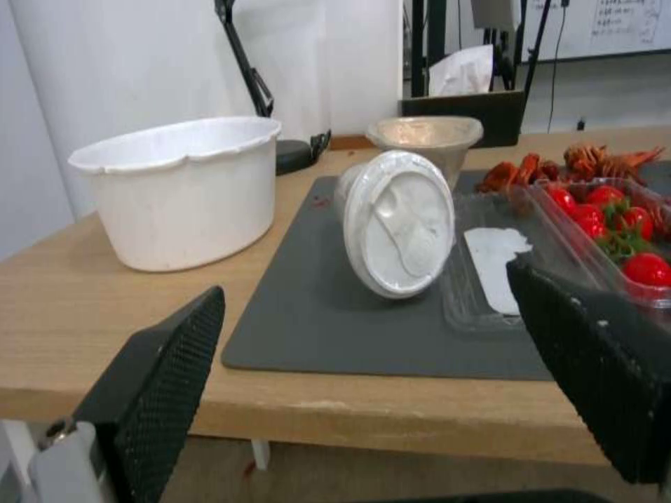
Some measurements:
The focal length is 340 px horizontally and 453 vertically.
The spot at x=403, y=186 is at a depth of 249 millimeters.
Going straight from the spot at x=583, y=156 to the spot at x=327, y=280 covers 392 millimeters.
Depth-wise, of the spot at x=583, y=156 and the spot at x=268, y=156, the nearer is the spot at x=268, y=156.
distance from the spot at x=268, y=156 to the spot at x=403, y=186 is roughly 185 millimeters
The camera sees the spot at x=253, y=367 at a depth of 230 millimeters.
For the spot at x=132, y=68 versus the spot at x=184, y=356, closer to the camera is the spot at x=184, y=356.
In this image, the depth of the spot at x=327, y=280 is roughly 315 millimeters.
